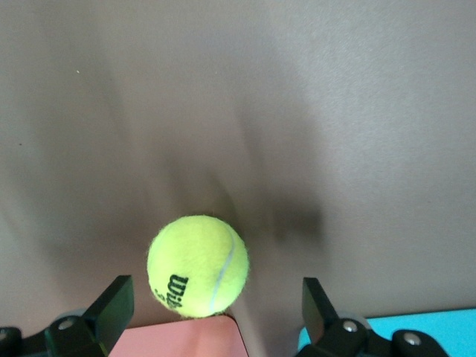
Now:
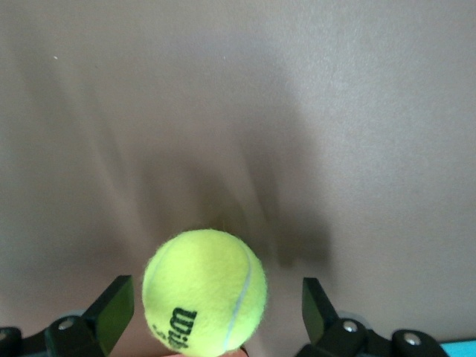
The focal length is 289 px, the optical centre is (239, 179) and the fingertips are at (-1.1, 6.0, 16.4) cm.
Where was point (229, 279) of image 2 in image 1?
[214, 253]
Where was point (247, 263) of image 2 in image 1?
[231, 243]
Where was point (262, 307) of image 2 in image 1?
[243, 278]
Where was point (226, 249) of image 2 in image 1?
[214, 231]
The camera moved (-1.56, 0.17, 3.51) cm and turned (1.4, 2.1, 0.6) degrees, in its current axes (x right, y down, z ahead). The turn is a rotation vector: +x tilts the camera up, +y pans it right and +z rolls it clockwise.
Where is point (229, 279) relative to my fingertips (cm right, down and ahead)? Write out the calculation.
In image 1: (214, 253)
Lens distortion: small
Corrected for the turn = (214, 253) rotated by (-1.4, -2.1, -0.6) degrees = (204, 261)
Shift in x = 204 - 229 = -25 px
Pixels from centre = 204 - 239 = -35 px
Depth = (focal length × move right - pixels from centre × move ahead) / shift = (289 × (-1.56) - (-35) × 3.51) / (-25) = (-450.84 - (-122.85)) / (-25) = -327.99 / (-25) = 13.1 cm
Right of the camera = (x - centre x) × depth / focal length = (229 - 239) × 13.1 / 289 = -0.5 cm
Down from the camera = (y - centre y) × depth / focal length = (279 - 179) × 13.1 / 289 = 4.5 cm
Offset = (right, down, depth) - fingertips = (-0.5, 4.5, 13.1) - (-1.1, 6.0, 16.4) = (0.6, -1.5, -3.3) cm
Would closing now pinch that exact spot? no
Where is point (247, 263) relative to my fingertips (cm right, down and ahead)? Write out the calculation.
In image 1: (231, 243)
Lens distortion: small
Corrected for the turn = (231, 243) rotated by (-1.4, -2.1, -0.6) degrees = (221, 251)
Shift in x = 221 - 247 = -26 px
Pixels from centre = 221 - 239 = -18 px
Depth = (focal length × move right - pixels from centre × move ahead) / shift = (289 × (-1.56) - (-18) × 3.51) / (-26) = (-450.84 - (-63.18)) / (-26) = -387.66 / (-26) = 14.9 cm
Right of the camera = (x - centre x) × depth / focal length = (247 - 239) × 14.9 / 289 = 0.4 cm
Down from the camera = (y - centre y) × depth / focal length = (263 - 179) × 14.9 / 289 = 4.3 cm
Offset = (right, down, depth) - fingertips = (0.4, 4.3, 14.9) - (-1.1, 6.0, 16.4) = (1.5, -1.7, -1.5) cm
Would closing now pinch that exact spot? maybe
